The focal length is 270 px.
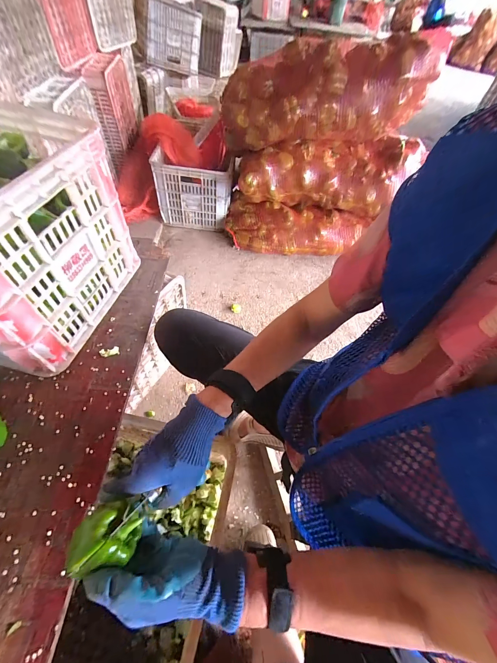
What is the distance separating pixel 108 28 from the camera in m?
1.040

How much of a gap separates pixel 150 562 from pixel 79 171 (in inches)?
21.22

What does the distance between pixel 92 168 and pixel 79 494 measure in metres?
0.514

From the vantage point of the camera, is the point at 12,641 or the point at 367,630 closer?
the point at 367,630

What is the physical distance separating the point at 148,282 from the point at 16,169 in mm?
289

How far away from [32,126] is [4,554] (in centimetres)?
65.5

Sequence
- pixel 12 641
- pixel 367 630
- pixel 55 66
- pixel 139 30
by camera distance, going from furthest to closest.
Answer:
pixel 139 30 > pixel 55 66 > pixel 12 641 > pixel 367 630

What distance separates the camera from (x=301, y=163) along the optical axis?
1031 mm

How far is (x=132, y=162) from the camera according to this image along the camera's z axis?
126.9 cm

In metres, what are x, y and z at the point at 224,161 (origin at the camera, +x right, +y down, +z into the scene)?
(-0.115, -0.808, 1.262)

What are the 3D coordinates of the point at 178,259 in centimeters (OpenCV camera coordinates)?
(-30.8, -31.7, 117.0)

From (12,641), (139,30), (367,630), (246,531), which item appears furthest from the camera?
(139,30)

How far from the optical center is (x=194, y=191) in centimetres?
115.1

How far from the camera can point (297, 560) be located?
0.295 metres

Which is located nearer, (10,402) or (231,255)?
(10,402)

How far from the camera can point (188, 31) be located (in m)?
1.451

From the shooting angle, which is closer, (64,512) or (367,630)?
(367,630)

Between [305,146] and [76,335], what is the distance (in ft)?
3.421

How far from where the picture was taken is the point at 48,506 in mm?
388

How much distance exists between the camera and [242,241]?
1204 millimetres

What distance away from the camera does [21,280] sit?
1.227 ft

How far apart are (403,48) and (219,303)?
1.028 m

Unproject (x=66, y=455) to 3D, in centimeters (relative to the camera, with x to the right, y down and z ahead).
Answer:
(-29.0, 19.8, 42.5)
